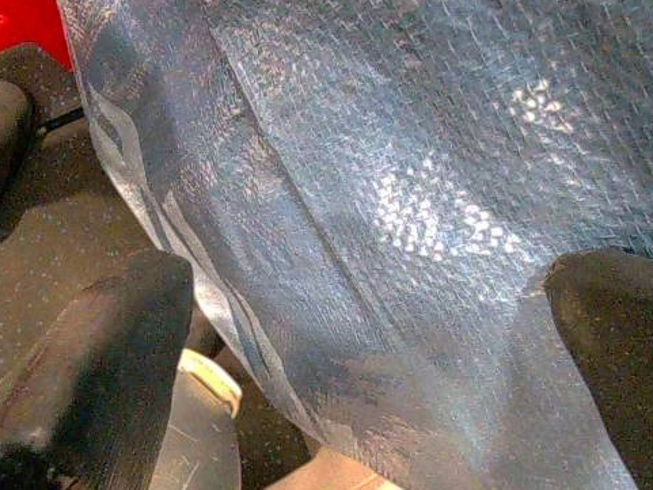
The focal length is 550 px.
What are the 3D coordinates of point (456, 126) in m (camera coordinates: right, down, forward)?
(0.024, -0.022, 0.102)

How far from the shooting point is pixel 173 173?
22.2 centimetres

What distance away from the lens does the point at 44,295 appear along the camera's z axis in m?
0.619

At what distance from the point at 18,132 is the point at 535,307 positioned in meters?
0.627

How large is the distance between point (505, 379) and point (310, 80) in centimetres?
8.1

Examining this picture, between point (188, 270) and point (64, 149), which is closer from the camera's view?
point (188, 270)

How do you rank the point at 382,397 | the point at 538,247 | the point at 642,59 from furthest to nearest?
the point at 382,397 → the point at 538,247 → the point at 642,59

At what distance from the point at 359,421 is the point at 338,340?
0.154 feet

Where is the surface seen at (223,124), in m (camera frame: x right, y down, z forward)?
(-0.032, -0.037, 0.165)

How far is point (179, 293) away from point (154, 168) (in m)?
0.171

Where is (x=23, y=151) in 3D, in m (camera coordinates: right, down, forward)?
(-0.345, -0.106, 0.603)

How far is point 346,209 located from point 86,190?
1.850 feet

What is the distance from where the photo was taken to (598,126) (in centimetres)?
8.7

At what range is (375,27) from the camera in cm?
10.1

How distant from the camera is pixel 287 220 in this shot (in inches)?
6.41

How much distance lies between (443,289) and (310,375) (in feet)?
0.349

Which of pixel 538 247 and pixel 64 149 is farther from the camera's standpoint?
pixel 64 149

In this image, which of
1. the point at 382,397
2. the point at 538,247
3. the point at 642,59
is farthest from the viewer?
the point at 382,397

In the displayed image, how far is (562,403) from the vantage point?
0.121m

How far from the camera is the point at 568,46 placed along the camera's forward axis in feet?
0.272

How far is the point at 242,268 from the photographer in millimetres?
208

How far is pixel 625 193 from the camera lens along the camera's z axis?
0.091 meters

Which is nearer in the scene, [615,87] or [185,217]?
[615,87]
